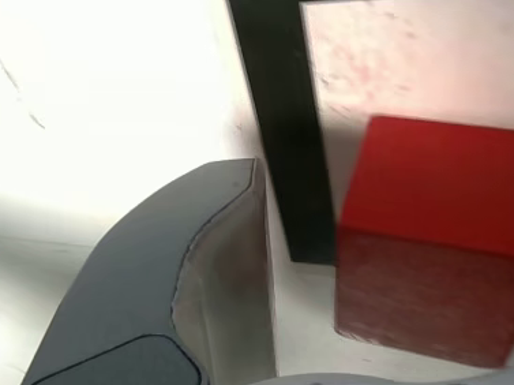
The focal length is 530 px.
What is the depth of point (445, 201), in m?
0.11
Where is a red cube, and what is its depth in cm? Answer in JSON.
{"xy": [446, 247], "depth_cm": 10.1}
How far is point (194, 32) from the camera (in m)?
0.13
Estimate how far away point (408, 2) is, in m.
0.11
